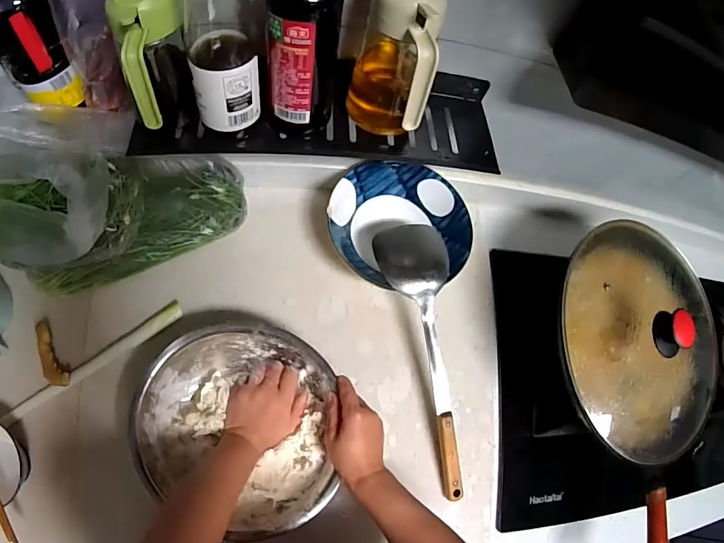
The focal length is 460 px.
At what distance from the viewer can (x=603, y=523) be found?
0.609m

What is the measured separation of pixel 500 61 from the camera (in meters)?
0.479

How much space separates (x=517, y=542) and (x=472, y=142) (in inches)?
21.95

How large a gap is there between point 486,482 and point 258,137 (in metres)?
0.546

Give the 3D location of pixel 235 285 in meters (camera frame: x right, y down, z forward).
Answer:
(-0.179, 0.018, 0.628)

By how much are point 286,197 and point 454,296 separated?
29.4 cm

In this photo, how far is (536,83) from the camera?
51.1cm

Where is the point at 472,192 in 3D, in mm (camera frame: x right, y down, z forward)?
(182, -130, 724)

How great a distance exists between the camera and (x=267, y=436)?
1.702ft

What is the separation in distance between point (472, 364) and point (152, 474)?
465 mm

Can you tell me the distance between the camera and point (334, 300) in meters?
0.652

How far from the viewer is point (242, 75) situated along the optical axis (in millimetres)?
374

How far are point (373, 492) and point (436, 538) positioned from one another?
9.2cm

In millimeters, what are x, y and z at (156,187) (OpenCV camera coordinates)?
(-279, -123, 581)

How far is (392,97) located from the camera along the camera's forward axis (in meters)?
0.452

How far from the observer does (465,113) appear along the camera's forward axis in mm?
519

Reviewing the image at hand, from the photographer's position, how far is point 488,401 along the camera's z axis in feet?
2.089

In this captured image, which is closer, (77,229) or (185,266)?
(77,229)

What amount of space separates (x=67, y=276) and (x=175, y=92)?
32.9 cm
